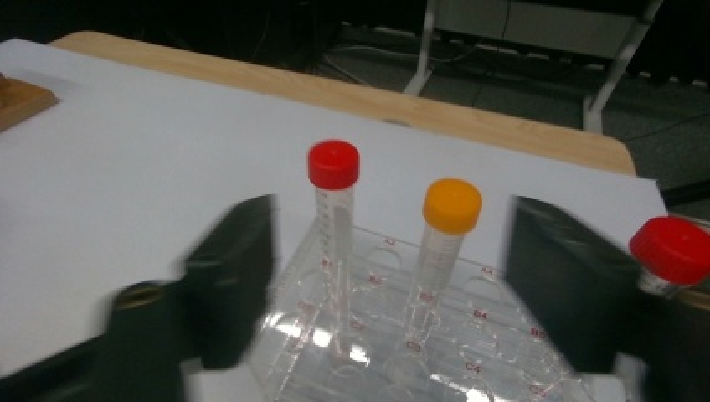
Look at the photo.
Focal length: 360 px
Question: Viewed from the camera, which direction does the red cap seen at [668, 245] move if it trades places with the orange cap seen at [452, 201]: left or right?
Answer: Left

Question: If the red cap seen at [668, 245] tows the orange cap seen at [452, 201] behind it, which way is the pair heading in the image, right or left?
Answer: Right

